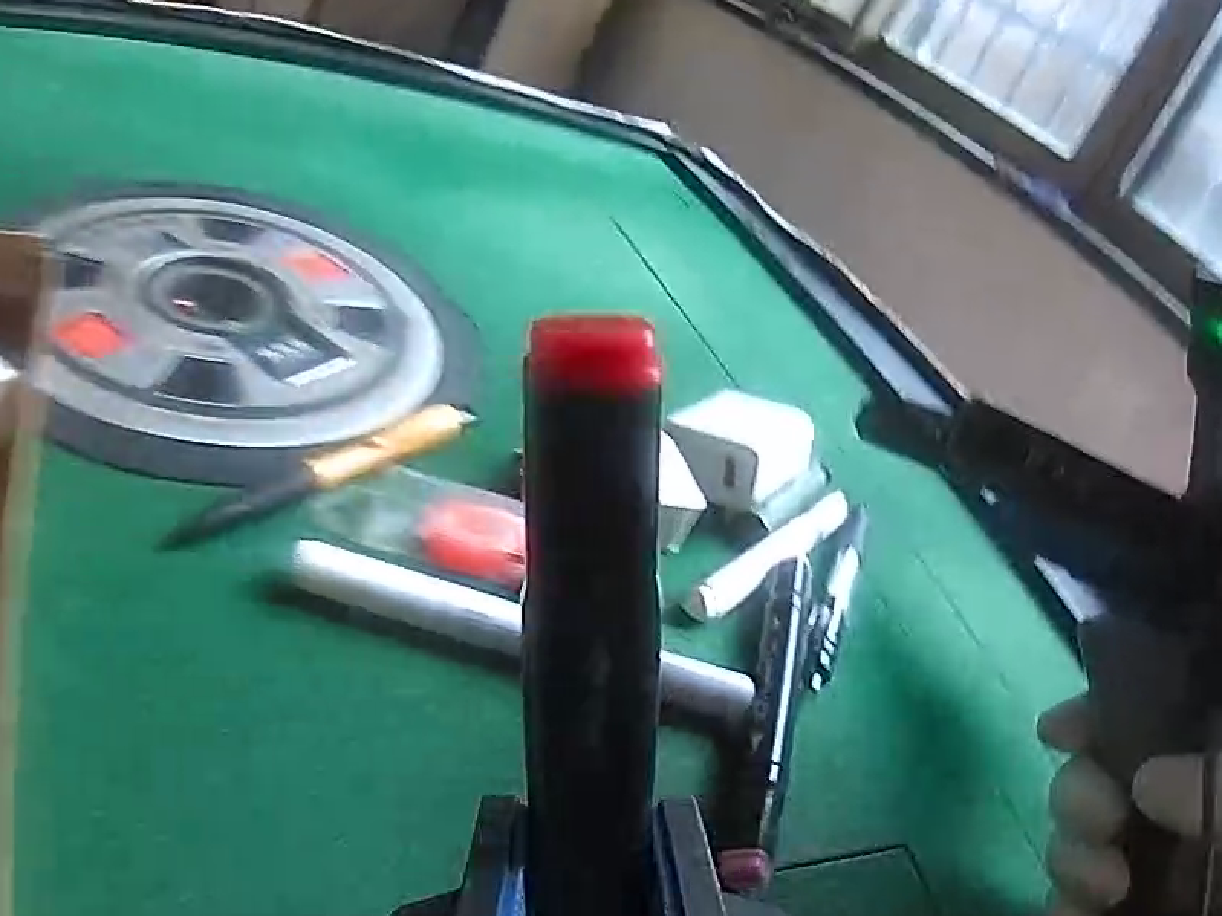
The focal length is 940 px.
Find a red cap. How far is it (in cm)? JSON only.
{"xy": [572, 354], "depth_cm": 8.6}
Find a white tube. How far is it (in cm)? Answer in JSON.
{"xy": [384, 589], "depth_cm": 26.2}
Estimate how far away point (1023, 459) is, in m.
0.241
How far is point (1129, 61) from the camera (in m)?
1.086
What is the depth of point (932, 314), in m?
1.344
